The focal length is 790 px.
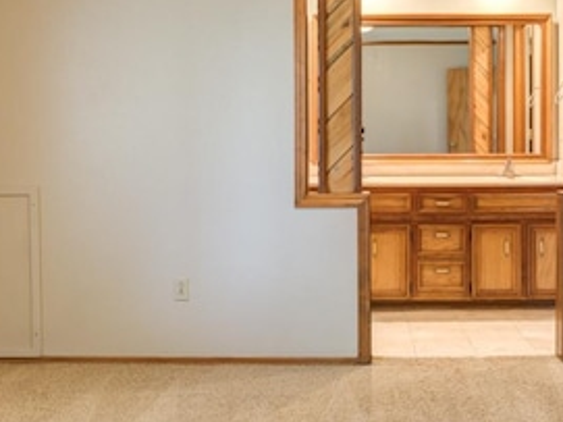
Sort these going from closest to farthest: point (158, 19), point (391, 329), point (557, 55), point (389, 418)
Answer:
point (389, 418) < point (158, 19) < point (391, 329) < point (557, 55)

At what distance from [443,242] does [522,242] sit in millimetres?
519

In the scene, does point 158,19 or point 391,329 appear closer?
point 158,19

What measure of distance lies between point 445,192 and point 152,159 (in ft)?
6.78

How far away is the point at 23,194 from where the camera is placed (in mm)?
3974

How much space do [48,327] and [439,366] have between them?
192cm

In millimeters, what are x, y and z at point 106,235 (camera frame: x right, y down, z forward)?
(-845, 114, 3966)

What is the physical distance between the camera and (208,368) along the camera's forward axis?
3.89 meters

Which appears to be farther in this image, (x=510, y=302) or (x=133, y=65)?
(x=510, y=302)

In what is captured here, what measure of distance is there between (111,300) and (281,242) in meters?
0.88

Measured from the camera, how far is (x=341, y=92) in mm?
3984

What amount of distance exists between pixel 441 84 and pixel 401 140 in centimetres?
50

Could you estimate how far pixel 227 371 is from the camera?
3855mm

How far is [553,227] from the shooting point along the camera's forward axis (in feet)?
16.6

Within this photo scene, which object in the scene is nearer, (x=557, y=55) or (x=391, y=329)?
(x=391, y=329)

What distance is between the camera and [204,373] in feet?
12.6

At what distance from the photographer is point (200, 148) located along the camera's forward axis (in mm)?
3882

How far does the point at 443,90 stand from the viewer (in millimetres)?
5575

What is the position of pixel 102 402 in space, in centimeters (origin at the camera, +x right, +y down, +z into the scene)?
(-74, 80, 349)

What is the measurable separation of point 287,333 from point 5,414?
1285 millimetres

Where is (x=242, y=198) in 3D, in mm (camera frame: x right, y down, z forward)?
(-187, -66, 3890)

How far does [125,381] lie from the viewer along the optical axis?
3.74 metres

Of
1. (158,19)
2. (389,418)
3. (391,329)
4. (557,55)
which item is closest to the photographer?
(389,418)
